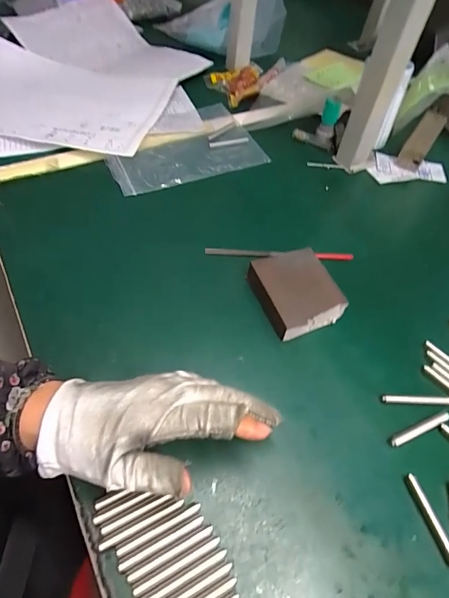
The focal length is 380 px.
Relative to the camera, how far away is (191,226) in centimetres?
45.6

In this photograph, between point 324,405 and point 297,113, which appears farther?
point 297,113

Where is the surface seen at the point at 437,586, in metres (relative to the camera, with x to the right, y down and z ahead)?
(0.140, 0.189, 0.248)

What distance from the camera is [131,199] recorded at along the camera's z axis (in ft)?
1.466

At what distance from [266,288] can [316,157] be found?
0.930 ft

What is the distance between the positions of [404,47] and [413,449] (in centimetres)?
41.0

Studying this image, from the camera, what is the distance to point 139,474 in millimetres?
217

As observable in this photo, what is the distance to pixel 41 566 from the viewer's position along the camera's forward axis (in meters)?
0.391

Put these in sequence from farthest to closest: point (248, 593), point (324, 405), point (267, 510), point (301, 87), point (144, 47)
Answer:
point (144, 47) > point (301, 87) > point (324, 405) > point (267, 510) > point (248, 593)

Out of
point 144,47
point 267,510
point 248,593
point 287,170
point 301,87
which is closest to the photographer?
point 248,593

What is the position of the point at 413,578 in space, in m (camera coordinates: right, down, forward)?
(0.125, 0.185, 0.249)

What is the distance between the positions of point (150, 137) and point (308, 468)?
1.489ft

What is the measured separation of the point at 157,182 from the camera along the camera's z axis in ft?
1.493

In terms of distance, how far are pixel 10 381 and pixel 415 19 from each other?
50.0cm

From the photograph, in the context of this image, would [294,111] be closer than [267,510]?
No

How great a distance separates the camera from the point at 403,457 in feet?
0.969

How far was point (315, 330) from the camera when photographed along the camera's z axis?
359 mm

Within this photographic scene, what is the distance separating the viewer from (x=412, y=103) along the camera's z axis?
58.1 centimetres

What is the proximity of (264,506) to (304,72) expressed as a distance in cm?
73.8

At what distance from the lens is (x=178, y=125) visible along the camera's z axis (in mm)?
544

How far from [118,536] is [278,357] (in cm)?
18.3

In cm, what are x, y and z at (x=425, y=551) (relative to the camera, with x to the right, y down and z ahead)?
(13.8, 17.4, 25.9)

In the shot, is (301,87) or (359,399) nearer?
(359,399)
